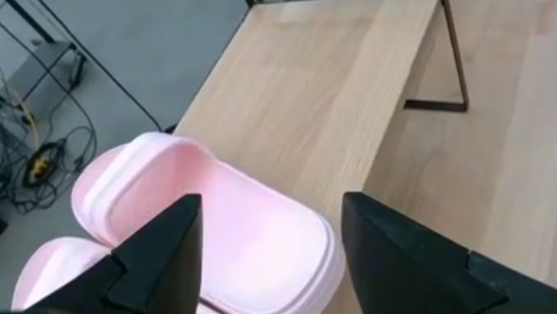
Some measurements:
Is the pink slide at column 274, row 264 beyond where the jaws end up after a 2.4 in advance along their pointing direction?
yes
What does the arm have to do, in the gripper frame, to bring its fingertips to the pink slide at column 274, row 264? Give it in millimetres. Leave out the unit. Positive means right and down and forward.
[17, 109, 126]
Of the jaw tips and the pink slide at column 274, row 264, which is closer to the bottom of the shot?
the pink slide at column 274, row 264
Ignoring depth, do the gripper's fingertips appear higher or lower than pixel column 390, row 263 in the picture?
higher
